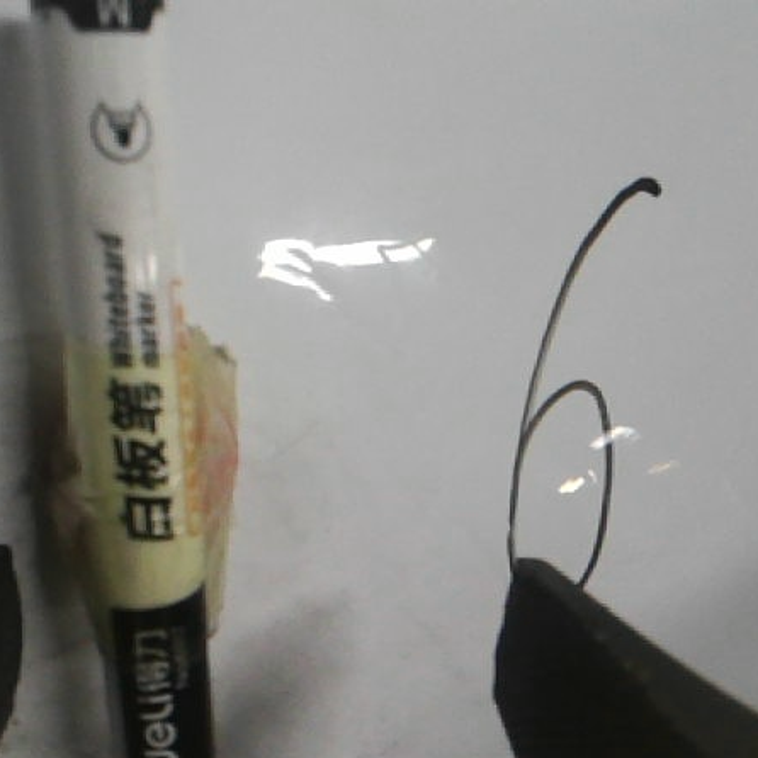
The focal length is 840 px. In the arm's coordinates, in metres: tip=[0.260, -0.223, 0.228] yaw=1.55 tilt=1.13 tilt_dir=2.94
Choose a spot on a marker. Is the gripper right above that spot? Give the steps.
Marker: pixel (131, 398)
Going straight down, the gripper lands at: (199, 679)
Error right in the image ≈ -0.027 m
Error up in the image ≈ 0.010 m
Image right, in the arm's axes = (cos(yaw), sin(yaw)) = (cos(1.55), sin(1.55)) = (0.021, 1.000)
Image up, in the arm's axes = (-sin(yaw), cos(yaw)) = (-1.000, 0.021)
Move = error right · image right + error up · image up = -0.027 · (0.021, 1.000) + 0.010 · (-1.000, 0.021) = (-0.011, -0.027) m
New position = tip + move = (0.260, -0.223) + (-0.011, -0.027) = (0.249, -0.250) m
Length of the move = √((-0.011)² + (-0.027)²) = 0.029 m
Lined up (within 0.02 m)? 0.029 ≥ 0.02, so no
